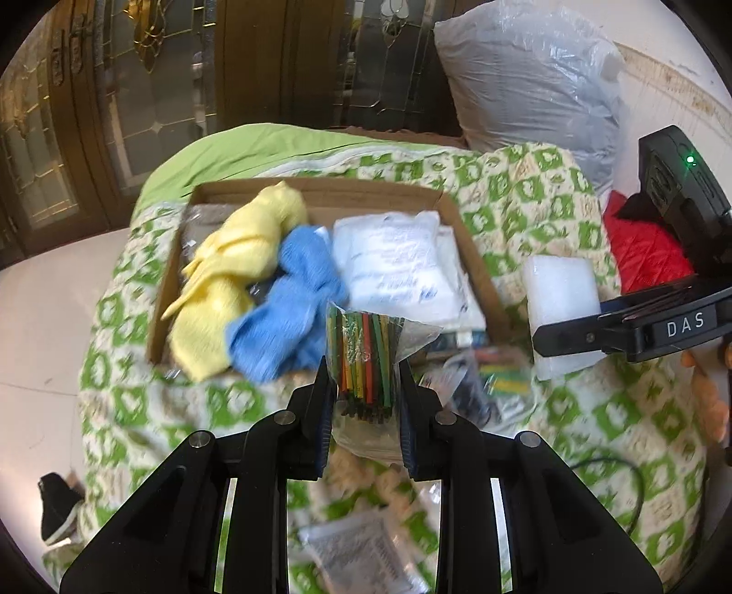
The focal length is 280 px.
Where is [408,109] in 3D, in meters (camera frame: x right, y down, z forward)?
(0.176, -0.725, 0.887)

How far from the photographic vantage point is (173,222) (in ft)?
0.916

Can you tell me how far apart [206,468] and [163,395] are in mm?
159

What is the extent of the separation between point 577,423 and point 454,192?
30.0 cm

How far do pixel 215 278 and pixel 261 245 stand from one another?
0.040m

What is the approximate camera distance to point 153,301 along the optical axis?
0.206 m

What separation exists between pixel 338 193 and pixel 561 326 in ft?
0.861

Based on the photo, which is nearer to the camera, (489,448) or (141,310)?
(489,448)

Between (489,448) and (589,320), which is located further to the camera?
(589,320)

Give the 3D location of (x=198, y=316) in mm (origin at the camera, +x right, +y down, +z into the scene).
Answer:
(-113, 12, 171)

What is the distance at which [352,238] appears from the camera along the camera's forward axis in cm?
27.0

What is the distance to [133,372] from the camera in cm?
16.7

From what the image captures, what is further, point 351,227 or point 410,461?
point 351,227

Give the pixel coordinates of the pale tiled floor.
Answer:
(51, 302)

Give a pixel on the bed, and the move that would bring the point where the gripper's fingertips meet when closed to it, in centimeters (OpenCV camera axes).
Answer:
(540, 215), offset (22.8, -14.3, 16.7)

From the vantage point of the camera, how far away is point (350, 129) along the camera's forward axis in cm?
57.1

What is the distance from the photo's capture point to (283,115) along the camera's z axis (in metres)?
0.798

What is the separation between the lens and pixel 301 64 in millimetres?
660

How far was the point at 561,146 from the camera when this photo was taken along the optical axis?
1.094 feet
